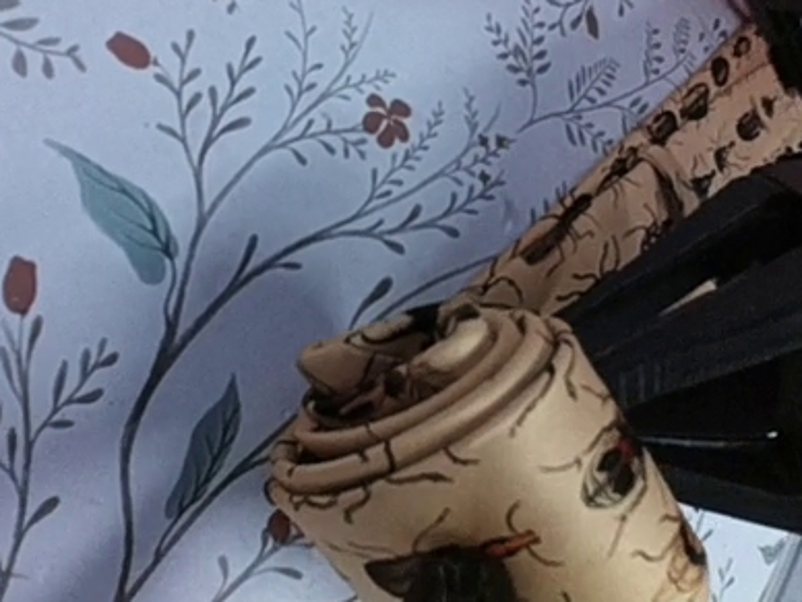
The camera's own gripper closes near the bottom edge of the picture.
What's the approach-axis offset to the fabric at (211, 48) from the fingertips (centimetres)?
7.6 centimetres
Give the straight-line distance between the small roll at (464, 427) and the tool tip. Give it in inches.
1.1 inches
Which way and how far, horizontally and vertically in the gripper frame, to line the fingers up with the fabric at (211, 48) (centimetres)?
left by 5.2 centimetres, then up by 6.2 centimetres
